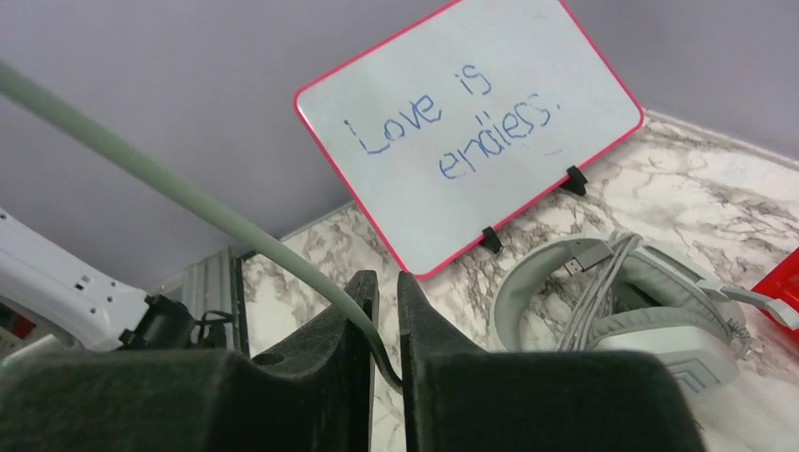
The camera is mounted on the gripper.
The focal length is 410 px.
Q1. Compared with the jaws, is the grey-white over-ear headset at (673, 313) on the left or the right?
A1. right

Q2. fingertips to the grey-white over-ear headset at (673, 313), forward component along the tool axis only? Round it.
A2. 7 centimeters

